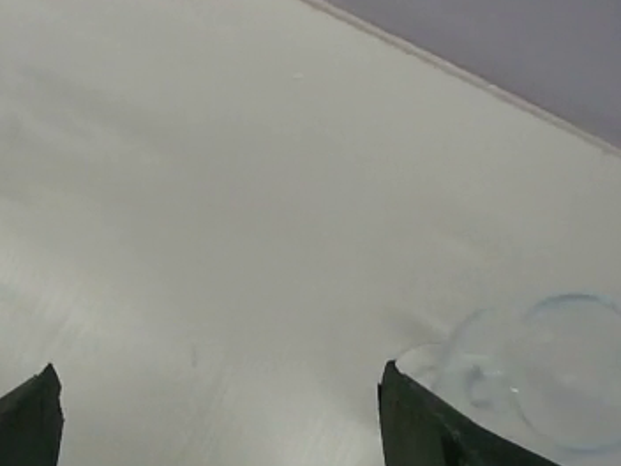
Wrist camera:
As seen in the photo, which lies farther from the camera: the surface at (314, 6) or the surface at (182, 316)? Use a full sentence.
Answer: Comparing how far the surface at (314, 6) and the surface at (182, 316) are from the camera, the farther is the surface at (314, 6).
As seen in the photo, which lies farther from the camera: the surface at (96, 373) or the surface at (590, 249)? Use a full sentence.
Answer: Comparing how far the surface at (96, 373) and the surface at (590, 249) are from the camera, the farther is the surface at (590, 249).
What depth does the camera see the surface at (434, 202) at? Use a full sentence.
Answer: Measured from the camera, the surface at (434, 202) is 49.5 centimetres away.
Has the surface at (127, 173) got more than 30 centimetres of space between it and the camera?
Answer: Yes
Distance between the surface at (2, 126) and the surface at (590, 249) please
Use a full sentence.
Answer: The surface at (2, 126) and the surface at (590, 249) sit about 41.8 centimetres from each other.
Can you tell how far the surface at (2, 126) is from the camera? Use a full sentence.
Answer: The distance between the lens and the surface at (2, 126) is 47.3 centimetres.
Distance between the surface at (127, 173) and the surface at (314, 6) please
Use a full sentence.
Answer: The distance of the surface at (127, 173) from the surface at (314, 6) is about 18.6 centimetres.
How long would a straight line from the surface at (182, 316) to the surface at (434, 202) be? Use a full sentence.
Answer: The Euclidean distance from the surface at (182, 316) to the surface at (434, 202) measures 19.1 centimetres.
